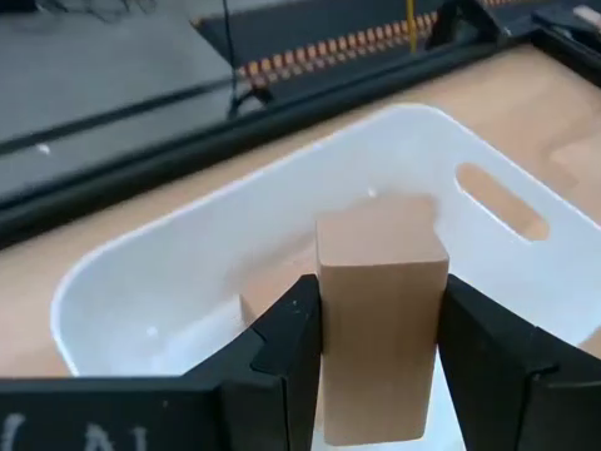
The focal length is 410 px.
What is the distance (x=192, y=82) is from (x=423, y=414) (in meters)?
1.870

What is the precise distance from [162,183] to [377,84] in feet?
0.633

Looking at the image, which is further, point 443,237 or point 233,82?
point 233,82

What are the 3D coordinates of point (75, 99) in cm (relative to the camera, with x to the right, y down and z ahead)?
(-86.4, -48.6, 164.3)

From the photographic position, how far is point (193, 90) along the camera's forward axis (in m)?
1.749

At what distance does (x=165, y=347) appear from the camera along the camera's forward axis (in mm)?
190

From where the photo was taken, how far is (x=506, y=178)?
7.89 inches

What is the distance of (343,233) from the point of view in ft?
0.330

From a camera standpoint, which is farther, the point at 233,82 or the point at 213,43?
the point at 213,43

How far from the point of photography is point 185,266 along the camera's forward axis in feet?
0.562

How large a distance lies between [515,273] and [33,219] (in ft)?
0.869

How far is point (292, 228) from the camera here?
20.2 centimetres

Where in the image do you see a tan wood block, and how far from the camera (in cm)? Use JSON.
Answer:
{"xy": [380, 251], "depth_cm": 9.3}

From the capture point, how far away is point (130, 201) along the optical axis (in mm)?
262

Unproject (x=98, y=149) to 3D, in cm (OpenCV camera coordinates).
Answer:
(-71.6, -26.9, 150.8)

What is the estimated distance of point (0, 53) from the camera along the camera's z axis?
177.1 cm

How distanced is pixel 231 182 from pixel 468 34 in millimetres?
317

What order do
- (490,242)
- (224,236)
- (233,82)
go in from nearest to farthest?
(224,236) < (490,242) < (233,82)
